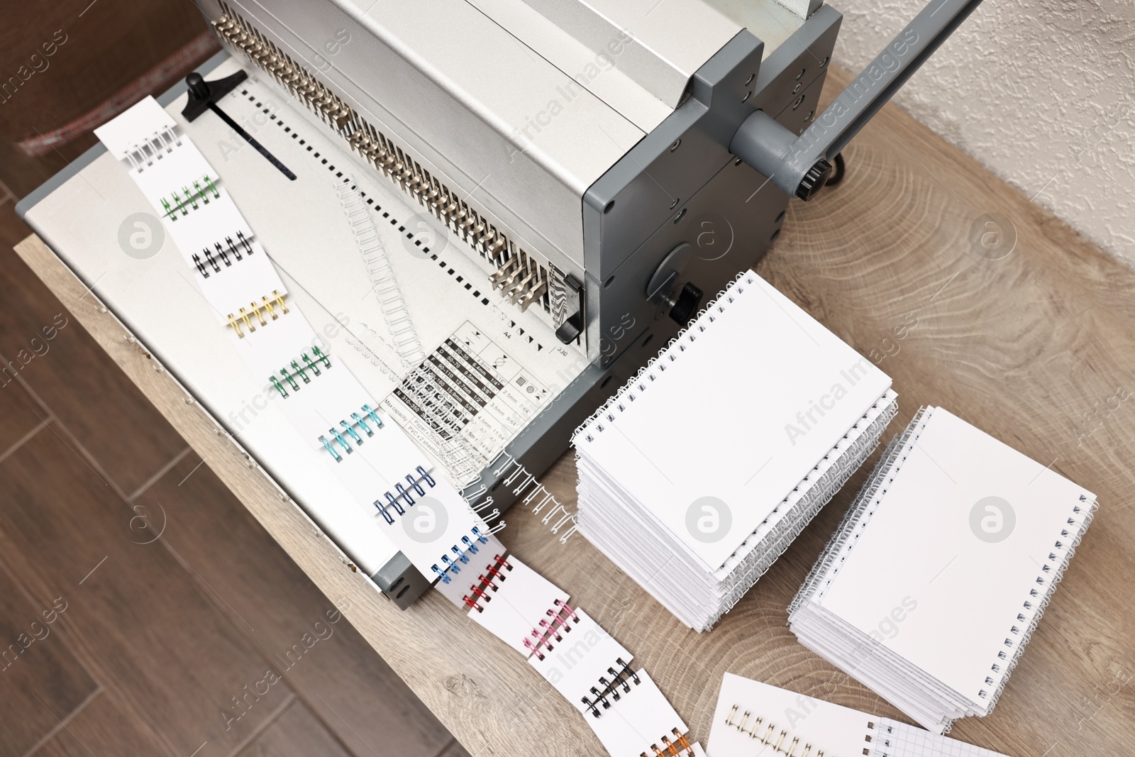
[request] What's the end-to-end length of the wire binding coil at column 380, row 274? Report lengths in centimetres. Number only.
[reply] 15.5
[request] What's the camera depth reading for the wire binding coil at column 380, row 274? Report lengths in centimetres. Number only.
[reply] 109.8
